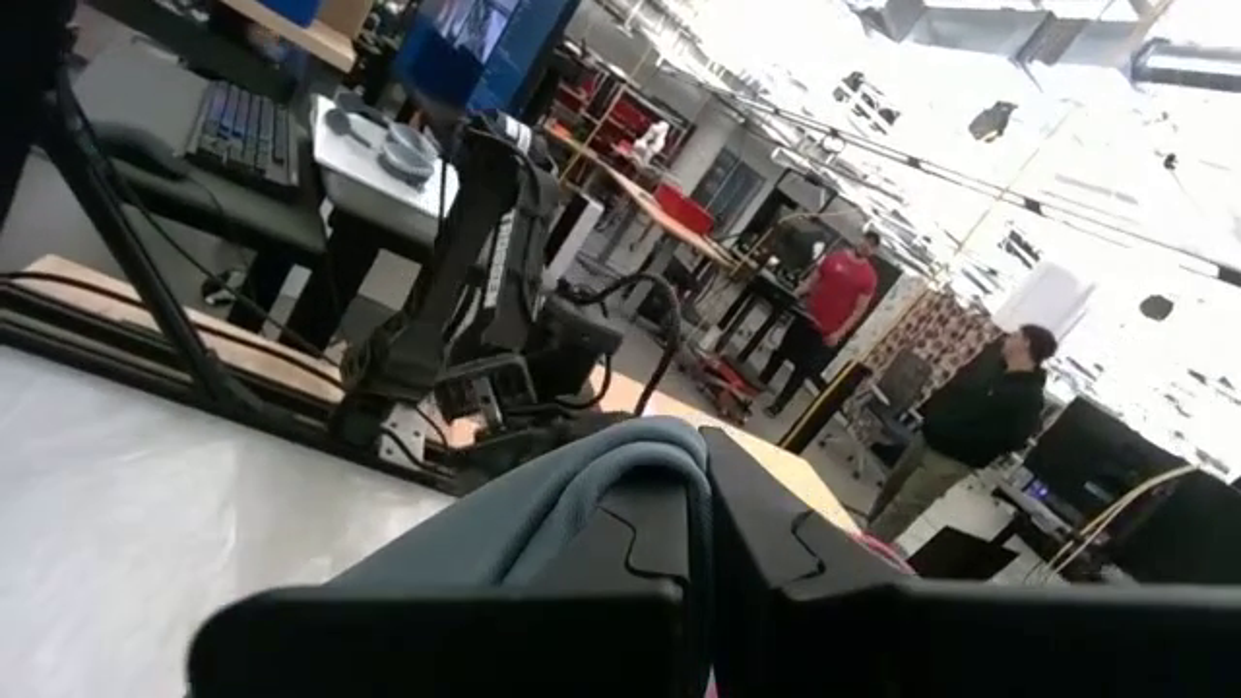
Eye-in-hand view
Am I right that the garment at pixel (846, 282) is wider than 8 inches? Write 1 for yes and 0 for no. 1
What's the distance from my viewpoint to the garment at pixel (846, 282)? Roughly 438.3 centimeters from the viewpoint.
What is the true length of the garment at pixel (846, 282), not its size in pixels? Best guess, 52.2 centimeters.
